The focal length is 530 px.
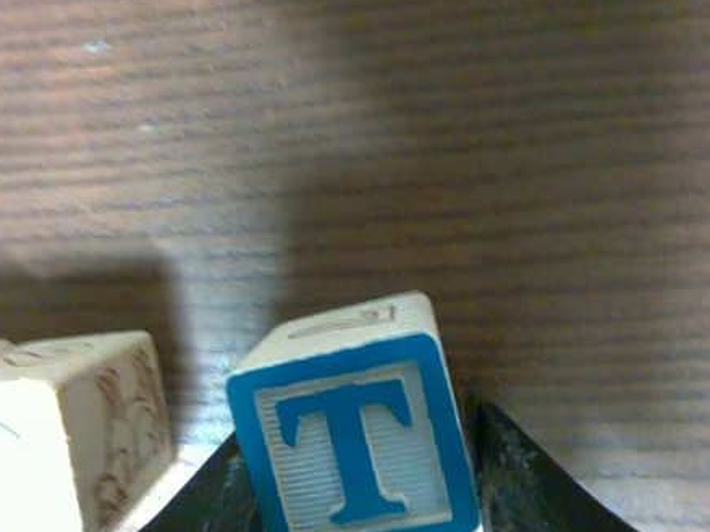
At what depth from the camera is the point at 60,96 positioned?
10.1 centimetres

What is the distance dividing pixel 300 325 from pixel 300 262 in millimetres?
12

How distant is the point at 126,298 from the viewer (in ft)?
0.34

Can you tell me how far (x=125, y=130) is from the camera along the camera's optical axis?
0.10 meters

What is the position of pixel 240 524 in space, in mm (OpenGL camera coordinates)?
(-14, -32, -65)

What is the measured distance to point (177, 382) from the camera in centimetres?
10.5

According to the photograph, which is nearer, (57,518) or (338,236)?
(57,518)

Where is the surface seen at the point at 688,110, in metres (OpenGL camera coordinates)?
(0.058, 0.027, -0.089)

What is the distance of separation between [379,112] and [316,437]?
57 mm

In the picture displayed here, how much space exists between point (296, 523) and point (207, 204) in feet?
0.19

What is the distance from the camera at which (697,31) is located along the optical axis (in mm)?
88

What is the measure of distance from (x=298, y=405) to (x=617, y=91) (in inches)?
2.95

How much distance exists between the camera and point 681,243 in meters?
0.09

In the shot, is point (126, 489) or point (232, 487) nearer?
point (232, 487)

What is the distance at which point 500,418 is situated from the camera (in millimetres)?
84

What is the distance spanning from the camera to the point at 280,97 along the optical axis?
0.10m

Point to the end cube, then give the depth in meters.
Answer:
[26, 432], 0.076 meters
